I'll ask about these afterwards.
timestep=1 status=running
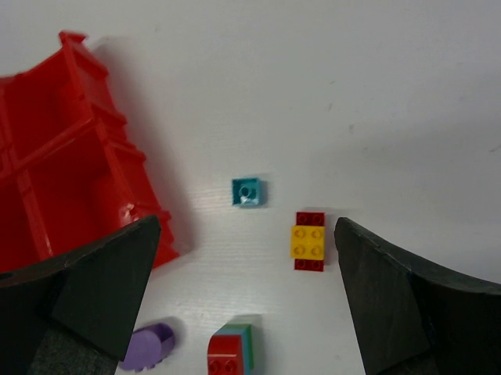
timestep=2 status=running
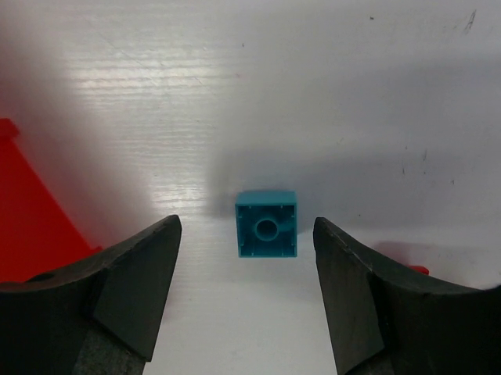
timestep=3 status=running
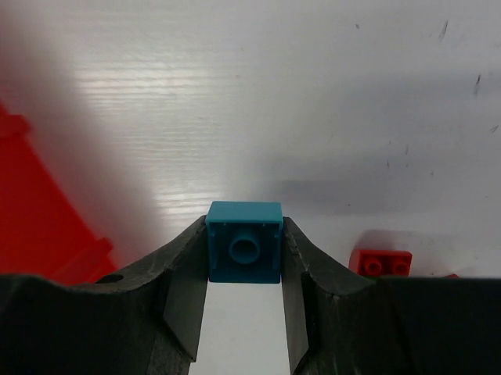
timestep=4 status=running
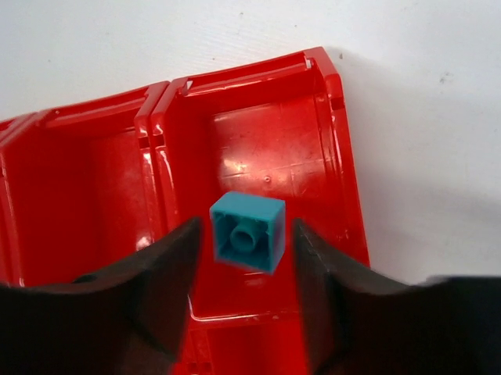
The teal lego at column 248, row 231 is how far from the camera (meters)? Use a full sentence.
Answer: The scene depth at the teal lego at column 248, row 231 is 0.15 meters.
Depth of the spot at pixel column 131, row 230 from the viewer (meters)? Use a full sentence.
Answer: From the viewpoint of this photo, the spot at pixel column 131, row 230 is 0.28 meters away.
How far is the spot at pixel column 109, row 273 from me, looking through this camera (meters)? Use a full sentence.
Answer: The camera is separated from the spot at pixel column 109, row 273 by 0.08 meters.
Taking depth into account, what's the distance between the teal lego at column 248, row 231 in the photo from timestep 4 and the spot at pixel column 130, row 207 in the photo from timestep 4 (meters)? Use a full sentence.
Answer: The Euclidean distance from the teal lego at column 248, row 231 in the photo from timestep 4 to the spot at pixel column 130, row 207 in the photo from timestep 4 measures 0.17 meters.
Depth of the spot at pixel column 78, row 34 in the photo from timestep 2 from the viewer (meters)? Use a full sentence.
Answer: The spot at pixel column 78, row 34 in the photo from timestep 2 sits 0.16 meters from the camera.
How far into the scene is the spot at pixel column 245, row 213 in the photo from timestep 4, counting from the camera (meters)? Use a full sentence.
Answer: The picture puts the spot at pixel column 245, row 213 in the photo from timestep 4 at a depth of 0.15 meters.
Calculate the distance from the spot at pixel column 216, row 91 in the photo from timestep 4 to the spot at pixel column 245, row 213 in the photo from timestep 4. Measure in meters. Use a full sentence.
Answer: The distance from the spot at pixel column 216, row 91 in the photo from timestep 4 to the spot at pixel column 245, row 213 in the photo from timestep 4 is 0.12 meters.
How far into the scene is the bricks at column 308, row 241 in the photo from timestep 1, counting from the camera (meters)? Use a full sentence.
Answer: The bricks at column 308, row 241 in the photo from timestep 1 lies at roughly 0.31 meters from the camera.
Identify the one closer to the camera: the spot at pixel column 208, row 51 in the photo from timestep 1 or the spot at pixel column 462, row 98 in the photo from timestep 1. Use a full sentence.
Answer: Between the spot at pixel column 208, row 51 in the photo from timestep 1 and the spot at pixel column 462, row 98 in the photo from timestep 1, the one more in the foreground is the spot at pixel column 462, row 98 in the photo from timestep 1.
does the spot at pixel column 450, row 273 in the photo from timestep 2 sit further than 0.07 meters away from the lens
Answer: yes
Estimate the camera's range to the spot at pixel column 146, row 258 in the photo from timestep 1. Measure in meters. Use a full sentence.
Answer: Relative to the camera, the spot at pixel column 146, row 258 in the photo from timestep 1 sits at a depth of 0.14 meters.
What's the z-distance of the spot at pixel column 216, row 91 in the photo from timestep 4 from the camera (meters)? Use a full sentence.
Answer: The distance from the camera to the spot at pixel column 216, row 91 in the photo from timestep 4 comes out to 0.23 meters.
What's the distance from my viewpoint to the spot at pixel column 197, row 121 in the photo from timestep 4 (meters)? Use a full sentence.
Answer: The camera sees the spot at pixel column 197, row 121 in the photo from timestep 4 at a depth of 0.25 meters.
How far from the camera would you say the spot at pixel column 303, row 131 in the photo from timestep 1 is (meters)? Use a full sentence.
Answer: The z-distance from the camera to the spot at pixel column 303, row 131 in the photo from timestep 1 is 0.37 meters.
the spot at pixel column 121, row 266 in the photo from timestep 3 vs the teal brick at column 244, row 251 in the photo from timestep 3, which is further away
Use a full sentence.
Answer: Ranking the spot at pixel column 121, row 266 in the photo from timestep 3 and the teal brick at column 244, row 251 in the photo from timestep 3 by depth, the farther comes out as the spot at pixel column 121, row 266 in the photo from timestep 3.
